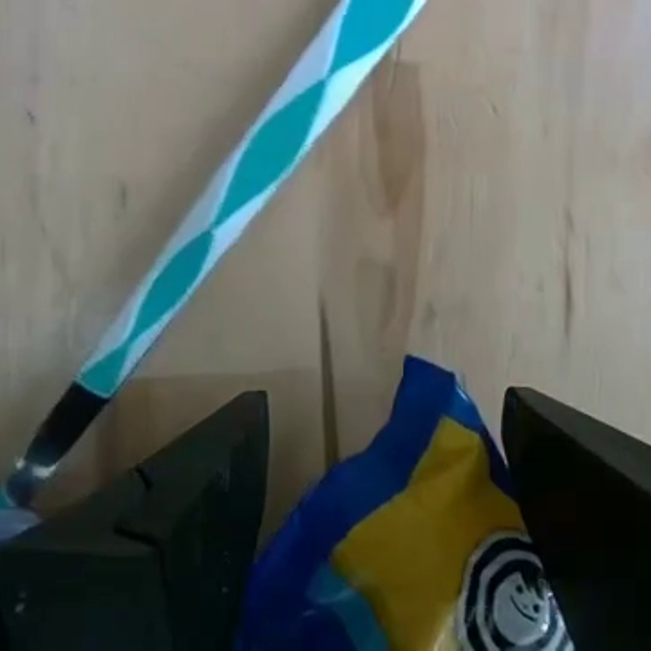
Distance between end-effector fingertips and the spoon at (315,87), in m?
I'd put it at 0.064m.
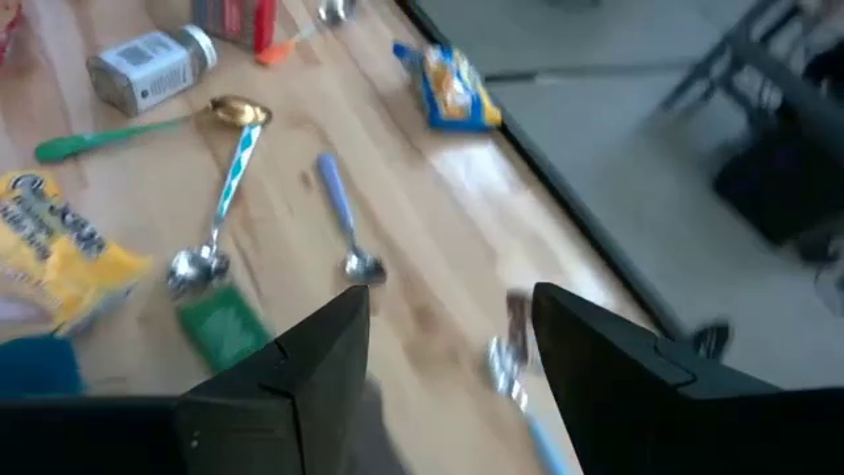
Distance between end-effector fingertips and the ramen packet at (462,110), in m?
I'd put it at 0.439m.
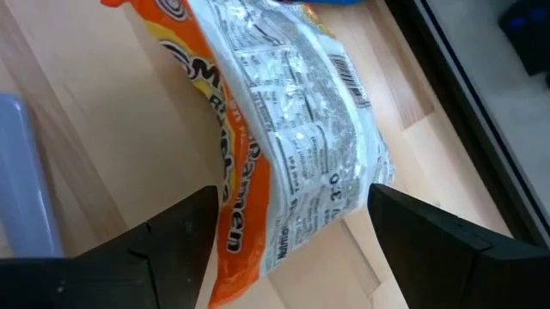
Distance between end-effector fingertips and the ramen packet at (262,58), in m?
I'd put it at 0.055m.
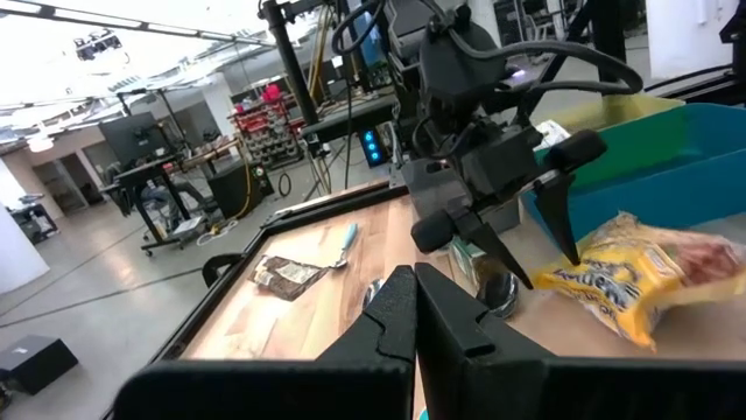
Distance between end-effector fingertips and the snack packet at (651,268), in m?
I'd put it at 0.247m.
